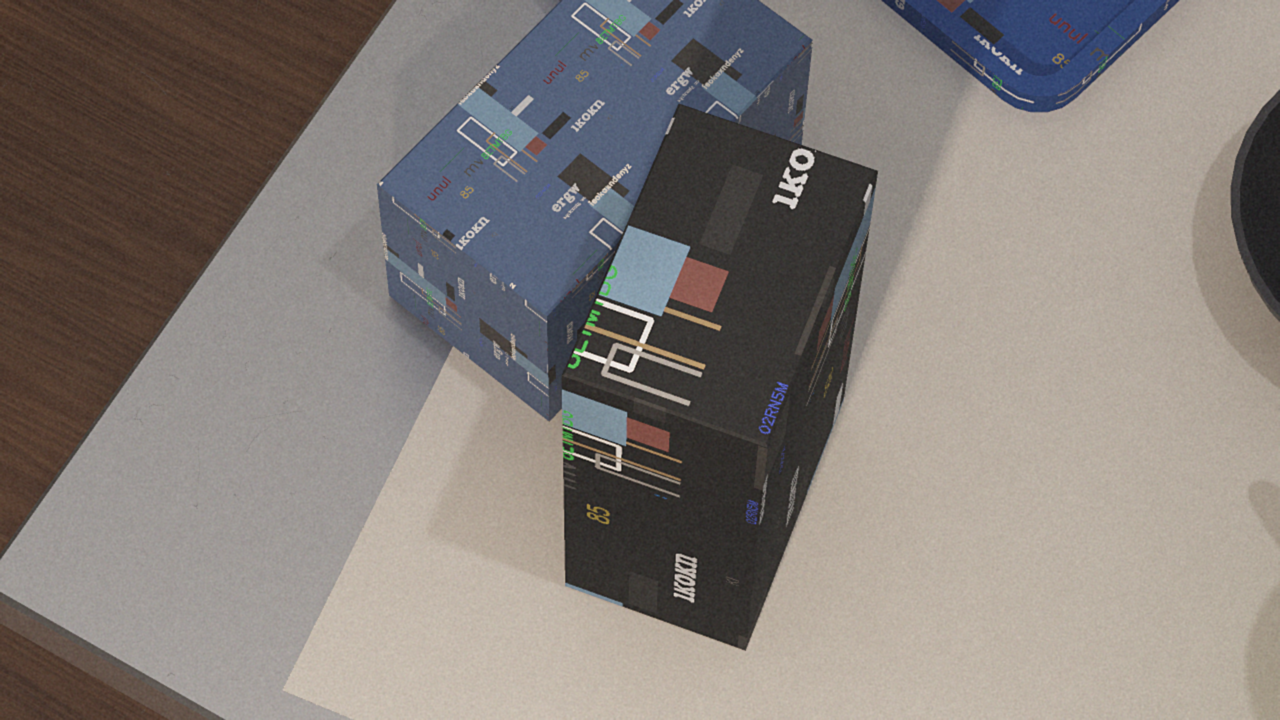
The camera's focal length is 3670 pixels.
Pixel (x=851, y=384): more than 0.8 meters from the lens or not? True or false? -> True
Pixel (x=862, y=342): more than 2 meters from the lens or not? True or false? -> False
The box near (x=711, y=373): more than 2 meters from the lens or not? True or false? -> False
